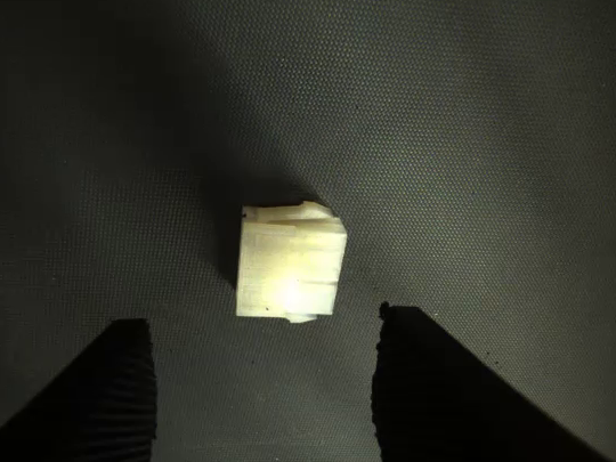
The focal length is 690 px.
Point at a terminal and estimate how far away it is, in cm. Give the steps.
Pixel: (286, 264)
Edges: (287, 319), (296, 206)
Size in pixels = √((296 - 287)² + (319 - 206)²) = 113 px
Actual size ≈ 2.7 cm
Distance from the camera = focal length × actual size / size in pixels = 690 × 2.7 / 113 = 16.5 cm
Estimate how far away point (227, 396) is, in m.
0.188
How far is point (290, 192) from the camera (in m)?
0.161
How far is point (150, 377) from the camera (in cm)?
11.7
